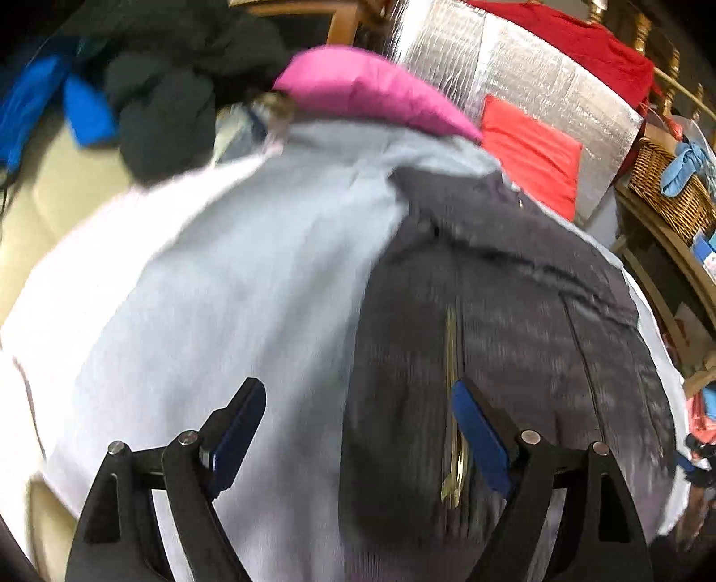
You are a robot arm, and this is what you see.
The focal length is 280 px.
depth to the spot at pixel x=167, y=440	0.127 meters
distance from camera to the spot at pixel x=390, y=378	0.162 meters
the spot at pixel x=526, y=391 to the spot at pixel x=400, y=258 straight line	0.152 meters
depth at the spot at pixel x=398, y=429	0.145 meters
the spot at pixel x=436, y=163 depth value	0.453 meters
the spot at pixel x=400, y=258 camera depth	0.233 meters
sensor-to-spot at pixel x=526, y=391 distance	0.175 meters
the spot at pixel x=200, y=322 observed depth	0.186 meters
